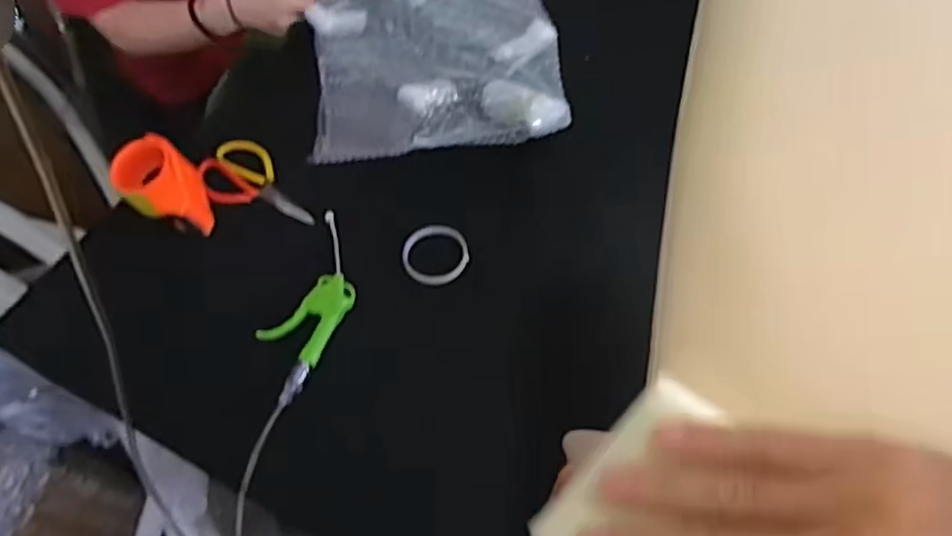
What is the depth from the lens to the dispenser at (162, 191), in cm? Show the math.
Edge pixels: (116, 154), (215, 225)
True span across the view ≈ 15.9 cm
Span in pixels = √((215 - 116)² + (225 - 154)²) = 122 px
Focal length ≈ 650 px
Distance = focal length × true span / span in pixels = 650 × 15.9 / 122 = 84.7 cm
